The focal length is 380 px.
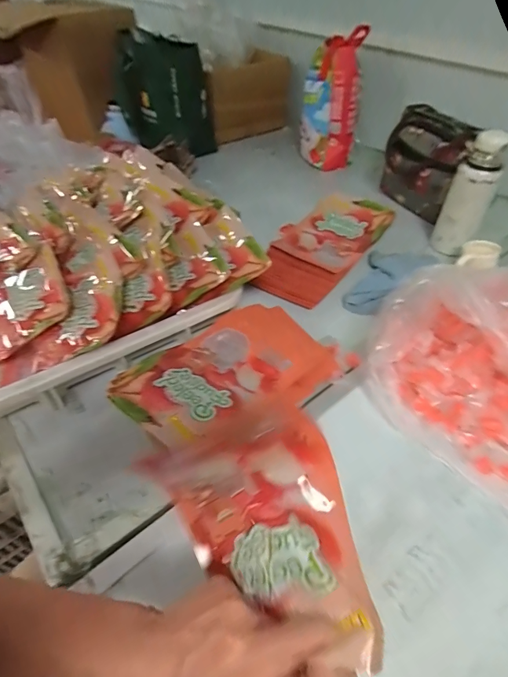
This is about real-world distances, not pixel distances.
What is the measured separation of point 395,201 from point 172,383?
0.75 meters

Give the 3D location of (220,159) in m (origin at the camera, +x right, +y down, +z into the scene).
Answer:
(-0.100, -0.538, 1.167)

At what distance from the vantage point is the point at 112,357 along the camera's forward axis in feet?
1.68

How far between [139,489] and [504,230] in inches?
36.38

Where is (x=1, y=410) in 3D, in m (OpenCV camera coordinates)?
(-0.315, 0.091, 0.477)

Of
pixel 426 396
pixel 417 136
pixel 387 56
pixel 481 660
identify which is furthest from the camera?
pixel 387 56

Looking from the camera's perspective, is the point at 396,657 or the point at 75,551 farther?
the point at 75,551

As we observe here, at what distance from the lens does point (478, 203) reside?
694 mm

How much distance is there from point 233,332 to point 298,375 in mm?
125

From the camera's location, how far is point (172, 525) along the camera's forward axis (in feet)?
1.36

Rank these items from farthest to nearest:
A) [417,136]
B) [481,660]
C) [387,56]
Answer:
[387,56] > [417,136] > [481,660]

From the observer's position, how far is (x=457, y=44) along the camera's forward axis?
61.51 inches

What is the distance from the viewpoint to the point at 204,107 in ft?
3.45

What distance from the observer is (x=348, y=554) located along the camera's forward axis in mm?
271

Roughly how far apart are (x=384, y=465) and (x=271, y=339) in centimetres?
23.4

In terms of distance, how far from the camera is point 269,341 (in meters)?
0.56

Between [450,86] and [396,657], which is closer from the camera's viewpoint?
[396,657]

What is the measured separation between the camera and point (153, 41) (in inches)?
38.84

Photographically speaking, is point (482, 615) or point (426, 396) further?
point (426, 396)

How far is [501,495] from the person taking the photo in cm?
42.4

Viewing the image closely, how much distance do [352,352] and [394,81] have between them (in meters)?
1.22

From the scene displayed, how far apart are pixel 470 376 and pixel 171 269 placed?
460mm

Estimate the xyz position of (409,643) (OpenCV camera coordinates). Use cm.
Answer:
(14.7, 28.8, 33.9)
